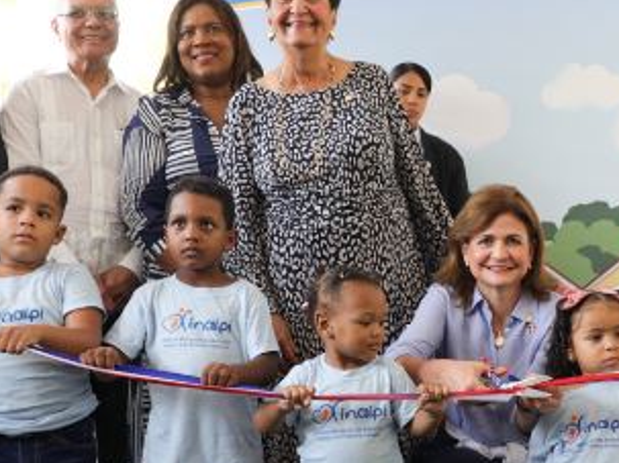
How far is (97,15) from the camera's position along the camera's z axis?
3029 mm

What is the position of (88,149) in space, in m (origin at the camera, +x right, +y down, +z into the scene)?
(-0.54, -0.20, 3.02)

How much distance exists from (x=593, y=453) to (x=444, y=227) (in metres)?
0.84

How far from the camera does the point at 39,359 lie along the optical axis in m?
2.37

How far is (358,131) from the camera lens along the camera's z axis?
8.89 feet

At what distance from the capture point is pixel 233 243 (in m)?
2.60

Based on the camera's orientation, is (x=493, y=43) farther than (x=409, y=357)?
Yes

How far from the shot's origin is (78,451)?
2368mm

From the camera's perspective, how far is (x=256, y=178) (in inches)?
109

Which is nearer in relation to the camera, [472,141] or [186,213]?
[186,213]

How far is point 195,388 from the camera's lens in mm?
2319

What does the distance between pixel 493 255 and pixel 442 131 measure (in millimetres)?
1802

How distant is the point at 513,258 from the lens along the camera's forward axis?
241 centimetres

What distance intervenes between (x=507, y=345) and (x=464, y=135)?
1.81m

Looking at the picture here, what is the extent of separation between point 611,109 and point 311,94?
168cm

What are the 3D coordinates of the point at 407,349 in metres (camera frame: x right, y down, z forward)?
(0.21, 0.25, 2.46)

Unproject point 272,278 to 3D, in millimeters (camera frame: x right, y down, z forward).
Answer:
(-85, 111, 2784)

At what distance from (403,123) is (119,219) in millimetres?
760

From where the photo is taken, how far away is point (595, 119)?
4.06 meters

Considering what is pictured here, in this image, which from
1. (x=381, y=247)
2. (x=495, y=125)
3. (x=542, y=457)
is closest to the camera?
(x=542, y=457)

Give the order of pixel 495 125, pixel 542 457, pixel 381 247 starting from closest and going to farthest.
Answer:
pixel 542 457 < pixel 381 247 < pixel 495 125

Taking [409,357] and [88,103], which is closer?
[409,357]

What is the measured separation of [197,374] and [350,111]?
0.75 m
